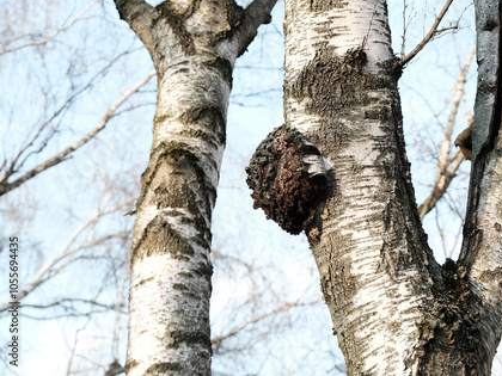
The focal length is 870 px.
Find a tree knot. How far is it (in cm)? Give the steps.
Location: (287, 178)
Endpoints: (282, 125), (294, 234)
Apparent size = sqrt((294 - 282)**2 + (234 - 125)**2) = 110 px
Physical size ~ 25.0 cm
Depth = focal length * physical size / apparent size = 870 * 25.0 / 110 = 197.7 cm
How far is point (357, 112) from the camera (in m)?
2.003
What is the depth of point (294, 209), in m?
1.992
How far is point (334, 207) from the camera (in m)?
1.964
